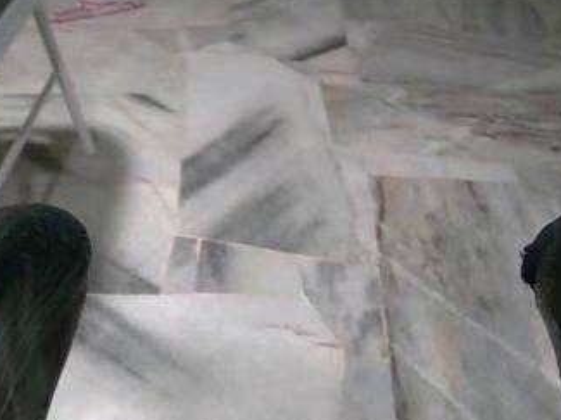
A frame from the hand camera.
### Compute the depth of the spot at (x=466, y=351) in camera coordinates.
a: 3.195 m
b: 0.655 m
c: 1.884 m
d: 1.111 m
d

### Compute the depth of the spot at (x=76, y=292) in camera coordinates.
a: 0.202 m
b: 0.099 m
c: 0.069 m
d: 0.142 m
b

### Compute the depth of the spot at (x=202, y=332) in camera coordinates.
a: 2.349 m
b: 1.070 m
b

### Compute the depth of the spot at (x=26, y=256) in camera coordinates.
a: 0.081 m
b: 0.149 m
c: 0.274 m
a

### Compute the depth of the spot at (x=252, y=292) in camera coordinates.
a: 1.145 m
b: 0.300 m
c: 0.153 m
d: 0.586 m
a

